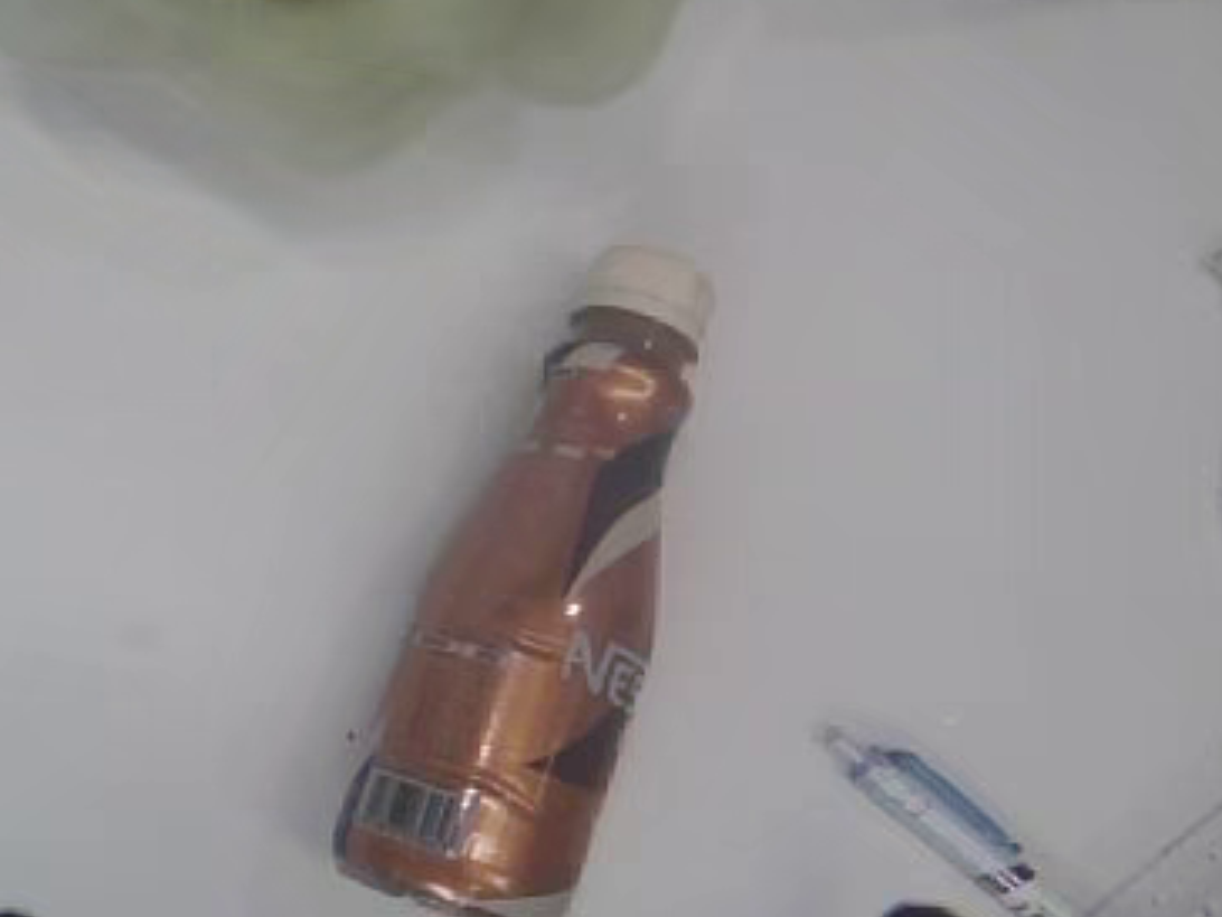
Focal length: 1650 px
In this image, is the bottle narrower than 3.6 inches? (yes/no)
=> Yes.
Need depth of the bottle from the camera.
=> 14.4 inches.
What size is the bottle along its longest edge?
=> 6.3 inches.
